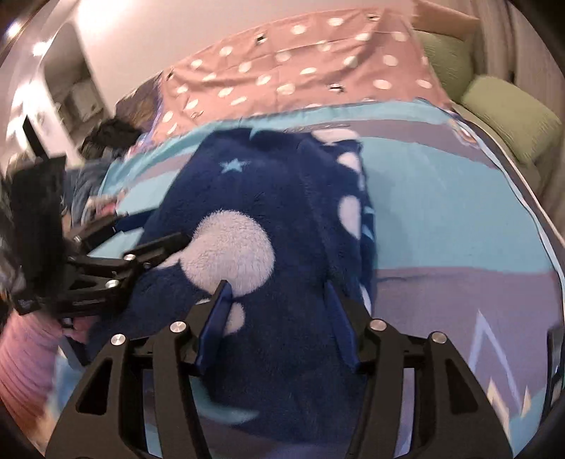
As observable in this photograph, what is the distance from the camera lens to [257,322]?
0.100 m

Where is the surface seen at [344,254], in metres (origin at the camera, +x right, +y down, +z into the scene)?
(0.036, 0.014, 0.116)

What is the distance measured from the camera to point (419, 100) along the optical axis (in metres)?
0.526

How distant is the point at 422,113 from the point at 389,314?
0.583 meters

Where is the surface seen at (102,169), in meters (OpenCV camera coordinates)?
(-0.857, -0.291, 0.758)

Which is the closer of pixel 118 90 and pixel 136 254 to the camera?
pixel 136 254

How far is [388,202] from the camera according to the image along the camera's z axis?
207mm

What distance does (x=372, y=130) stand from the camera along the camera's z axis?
0.353m

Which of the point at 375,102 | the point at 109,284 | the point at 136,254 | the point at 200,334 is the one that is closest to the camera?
the point at 200,334

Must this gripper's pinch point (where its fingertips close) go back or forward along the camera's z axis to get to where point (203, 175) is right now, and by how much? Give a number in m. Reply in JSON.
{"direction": "forward", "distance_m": 0.037}

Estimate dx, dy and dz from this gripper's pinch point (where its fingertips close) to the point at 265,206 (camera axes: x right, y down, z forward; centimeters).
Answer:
(-1.0, -5.0, 0.1)

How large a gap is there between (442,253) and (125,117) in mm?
1766

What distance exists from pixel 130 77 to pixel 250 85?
3.678ft

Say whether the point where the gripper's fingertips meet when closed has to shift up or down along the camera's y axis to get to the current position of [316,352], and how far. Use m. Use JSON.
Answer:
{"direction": "down", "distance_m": 0.020}

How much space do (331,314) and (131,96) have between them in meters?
1.738

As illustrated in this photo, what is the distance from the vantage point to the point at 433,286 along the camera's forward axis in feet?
0.453

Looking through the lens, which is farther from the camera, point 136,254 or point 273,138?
point 273,138

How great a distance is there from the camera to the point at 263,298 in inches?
4.25

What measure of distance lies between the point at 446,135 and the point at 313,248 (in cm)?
47.0

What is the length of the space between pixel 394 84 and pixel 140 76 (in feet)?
5.312

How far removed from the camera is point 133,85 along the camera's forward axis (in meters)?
1.072

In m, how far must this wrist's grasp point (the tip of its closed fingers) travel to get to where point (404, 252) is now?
0.112

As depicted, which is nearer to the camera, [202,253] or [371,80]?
[202,253]

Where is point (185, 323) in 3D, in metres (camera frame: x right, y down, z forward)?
(-0.037, 0.037, 0.074)

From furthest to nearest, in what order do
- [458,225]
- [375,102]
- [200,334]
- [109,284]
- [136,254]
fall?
[375,102]
[458,225]
[136,254]
[109,284]
[200,334]

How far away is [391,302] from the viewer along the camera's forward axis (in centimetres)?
13.9

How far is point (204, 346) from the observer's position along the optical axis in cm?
6.8
